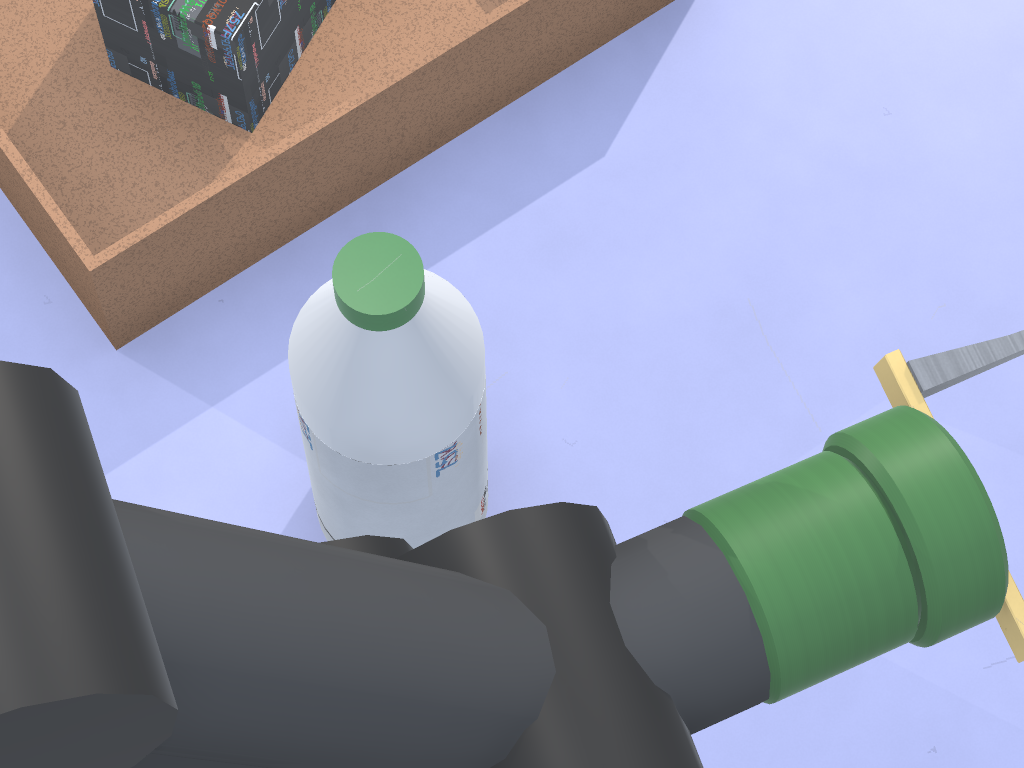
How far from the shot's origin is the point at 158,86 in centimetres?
114.1

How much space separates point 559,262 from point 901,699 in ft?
0.746

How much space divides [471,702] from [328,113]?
1.067 ft

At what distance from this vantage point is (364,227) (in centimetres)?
112.2

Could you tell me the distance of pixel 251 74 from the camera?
110.1 centimetres

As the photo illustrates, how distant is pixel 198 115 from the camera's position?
113.9 cm

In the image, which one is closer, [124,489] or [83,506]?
[83,506]

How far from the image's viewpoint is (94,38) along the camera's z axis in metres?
1.154

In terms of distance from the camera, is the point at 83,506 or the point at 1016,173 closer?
the point at 83,506

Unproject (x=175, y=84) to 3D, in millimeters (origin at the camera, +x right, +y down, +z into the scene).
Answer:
(-140, -125, 1130)

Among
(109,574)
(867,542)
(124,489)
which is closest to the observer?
(109,574)

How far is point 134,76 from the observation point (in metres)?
1.144

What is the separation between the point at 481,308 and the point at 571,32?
4.82 inches

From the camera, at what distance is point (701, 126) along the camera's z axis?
1141 mm

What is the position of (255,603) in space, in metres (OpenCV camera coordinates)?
(-0.071, 0.060, 0.746)

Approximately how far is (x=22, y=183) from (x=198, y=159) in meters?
0.097

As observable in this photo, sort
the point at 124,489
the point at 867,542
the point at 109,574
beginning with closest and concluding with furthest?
the point at 109,574, the point at 867,542, the point at 124,489

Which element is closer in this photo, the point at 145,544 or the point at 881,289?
the point at 145,544

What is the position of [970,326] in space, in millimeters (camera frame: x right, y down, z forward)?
(187, -23, 1105)

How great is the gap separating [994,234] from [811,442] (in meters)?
0.122

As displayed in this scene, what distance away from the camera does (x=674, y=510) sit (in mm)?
1074

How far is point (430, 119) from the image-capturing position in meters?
1.109

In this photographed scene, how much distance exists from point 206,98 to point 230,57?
5.1cm
